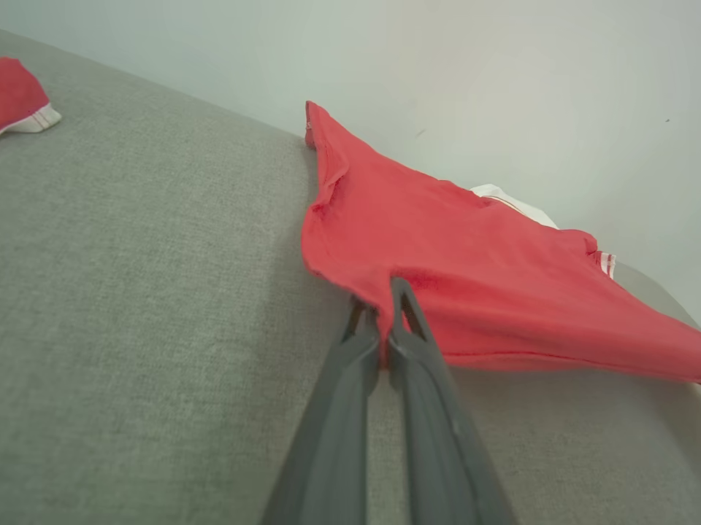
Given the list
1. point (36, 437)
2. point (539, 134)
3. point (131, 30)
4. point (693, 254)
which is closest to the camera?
point (36, 437)

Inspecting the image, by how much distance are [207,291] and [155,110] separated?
17.9cm

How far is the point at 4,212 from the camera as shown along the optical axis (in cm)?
15.7

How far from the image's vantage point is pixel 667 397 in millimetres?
282

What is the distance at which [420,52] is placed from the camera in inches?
18.52

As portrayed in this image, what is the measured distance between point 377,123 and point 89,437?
503 mm

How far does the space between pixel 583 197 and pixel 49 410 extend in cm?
77.1

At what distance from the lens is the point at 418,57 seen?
18.65 inches

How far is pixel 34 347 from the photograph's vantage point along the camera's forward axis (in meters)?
0.13

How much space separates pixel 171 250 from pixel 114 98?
162 mm

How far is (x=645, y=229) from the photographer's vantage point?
0.70 m

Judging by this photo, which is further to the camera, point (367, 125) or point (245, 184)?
point (367, 125)

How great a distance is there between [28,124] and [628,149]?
2.535 ft

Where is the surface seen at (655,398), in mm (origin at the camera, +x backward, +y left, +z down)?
(-273, -259, 115)

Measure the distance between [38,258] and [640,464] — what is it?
14.04 inches

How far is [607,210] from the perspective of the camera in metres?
0.67

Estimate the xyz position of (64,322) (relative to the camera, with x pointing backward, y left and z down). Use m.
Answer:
(-0.136, 0.108, 0.023)

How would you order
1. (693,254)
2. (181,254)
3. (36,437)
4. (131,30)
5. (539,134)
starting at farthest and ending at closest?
(693,254)
(539,134)
(131,30)
(181,254)
(36,437)

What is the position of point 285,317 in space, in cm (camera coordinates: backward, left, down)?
(-17.6, 3.2, 2.7)

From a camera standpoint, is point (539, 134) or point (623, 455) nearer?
point (623, 455)

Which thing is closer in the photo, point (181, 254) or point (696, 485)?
point (181, 254)

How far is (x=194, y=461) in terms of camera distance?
12.2 centimetres

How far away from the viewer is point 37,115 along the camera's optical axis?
0.649 feet
